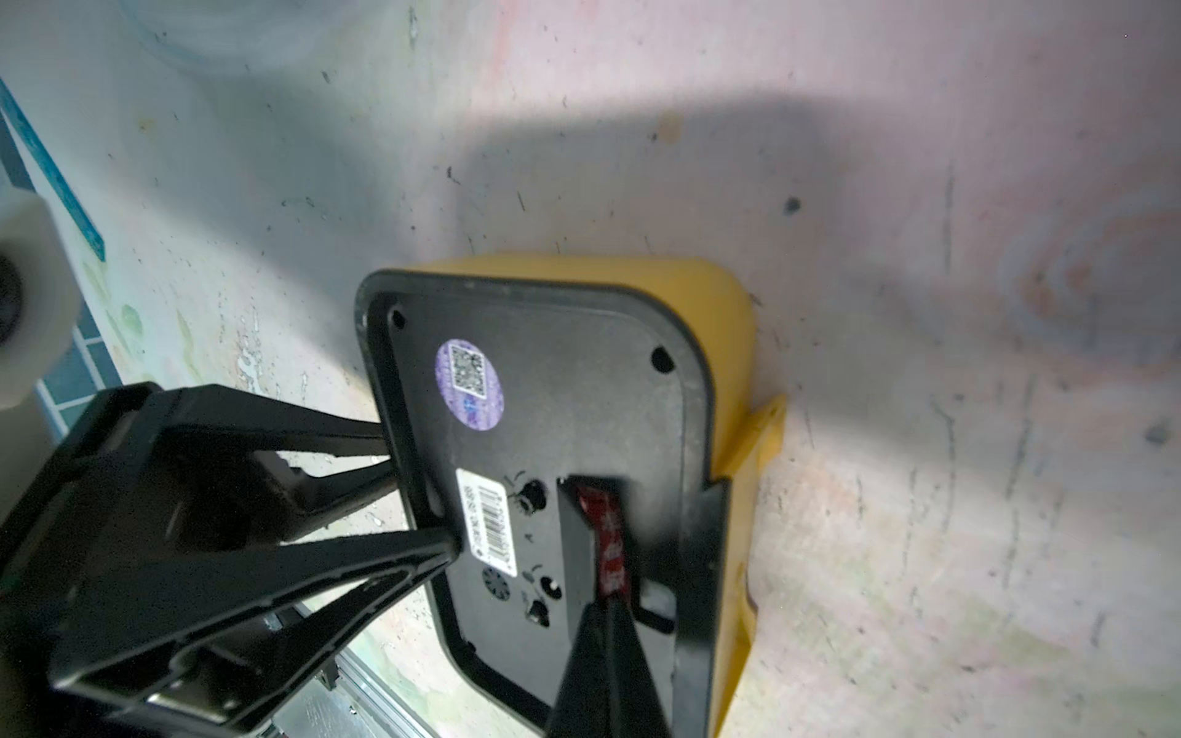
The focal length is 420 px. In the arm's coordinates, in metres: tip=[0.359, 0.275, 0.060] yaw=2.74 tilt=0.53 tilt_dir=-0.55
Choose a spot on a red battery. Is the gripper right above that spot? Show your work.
Red battery: at (603, 543)
Where the gripper would land: (672, 499)
Gap right in the picture ≈ 0.000 m
Gap up in the picture ≈ 0.018 m, ignoring height (the point only appears below the landing spot because of the viewpoint)
Picture right, in the arm's axes = (cos(yaw), sin(yaw)) = (cos(2.74), sin(2.74)) = (-0.920, 0.391)
Picture up, in the arm's axes = (-sin(yaw), cos(yaw)) = (-0.391, -0.920)
Move = gap right × picture right + gap up × picture up = 0.000 × (-0.920, 0.391) + 0.018 × (-0.391, -0.920) = (-0.007, -0.017) m
Goal = tip + move = (0.359, 0.275) + (-0.007, -0.017) = (0.352, 0.258) m
Length of the move = √((-0.007)² + (-0.017)²) = 0.018 m
Lined up (within 0.02 m)? 0.018 < 0.02, so yes
